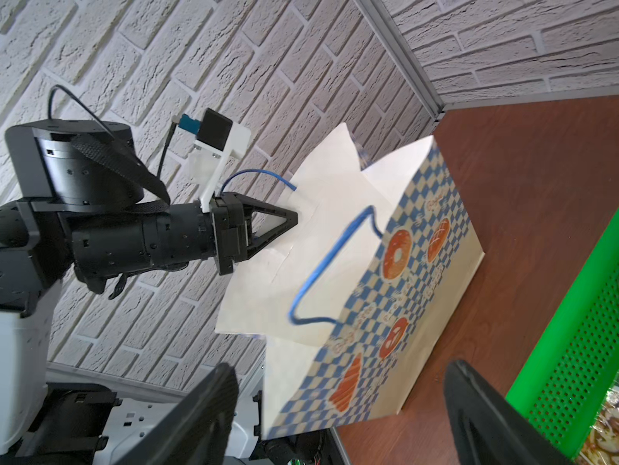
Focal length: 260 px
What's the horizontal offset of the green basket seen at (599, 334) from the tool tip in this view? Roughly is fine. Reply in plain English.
Measured left/right from the fingertips, the green basket seen at (599, 334) sits 25 cm to the right.
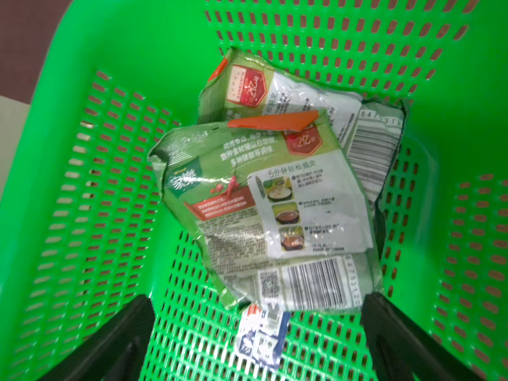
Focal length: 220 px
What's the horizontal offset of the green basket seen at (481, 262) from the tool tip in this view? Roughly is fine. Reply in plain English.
Measured left/right from the fingertips, the green basket seen at (481, 262) sits 13 cm to the right.
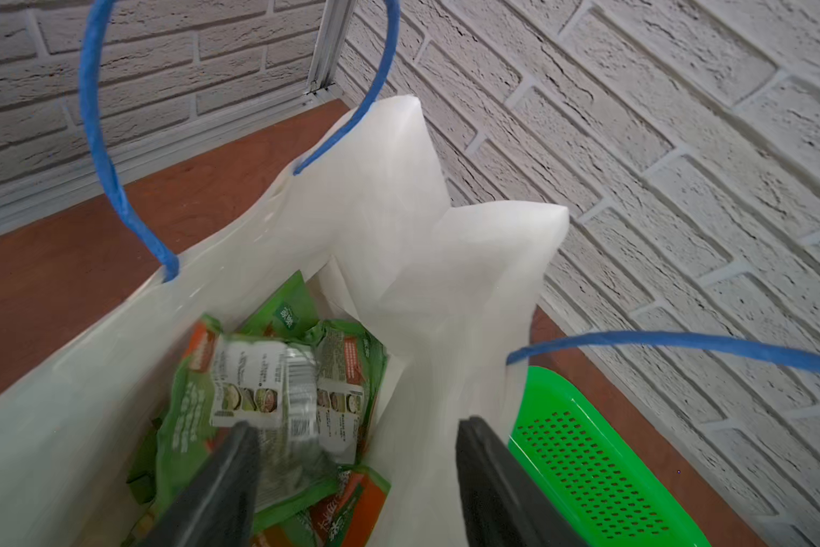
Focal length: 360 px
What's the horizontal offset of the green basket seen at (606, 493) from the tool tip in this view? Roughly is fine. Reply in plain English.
Measured left/right from the fingertips, the green basket seen at (606, 493) sits 25 cm to the right.
